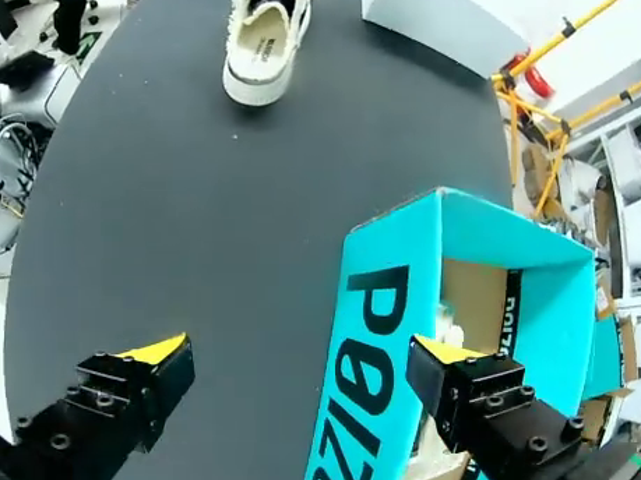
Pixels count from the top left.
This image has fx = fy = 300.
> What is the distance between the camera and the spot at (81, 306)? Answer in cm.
21.8 centimeters
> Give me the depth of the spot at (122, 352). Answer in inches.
8.8 inches
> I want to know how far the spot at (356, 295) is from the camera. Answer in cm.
25.5 centimeters
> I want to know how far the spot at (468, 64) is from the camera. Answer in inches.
17.8 inches
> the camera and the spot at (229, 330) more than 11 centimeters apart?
yes
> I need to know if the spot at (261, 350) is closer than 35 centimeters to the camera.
yes
